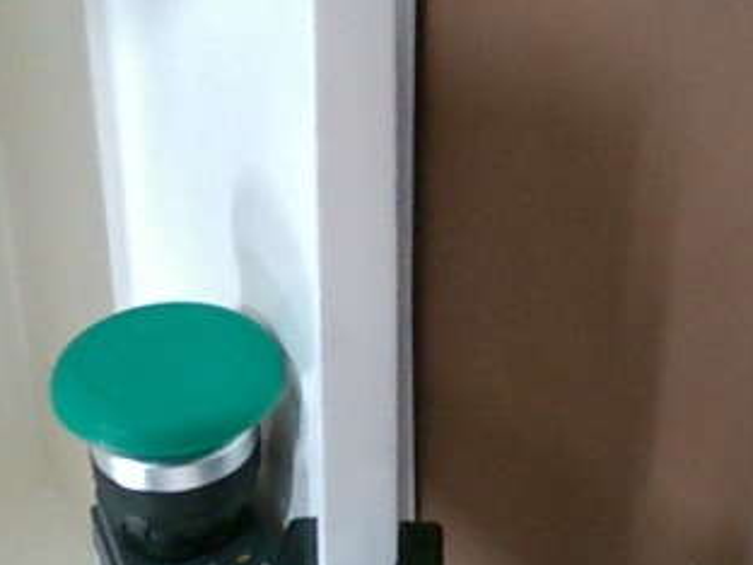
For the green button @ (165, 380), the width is 4cm.
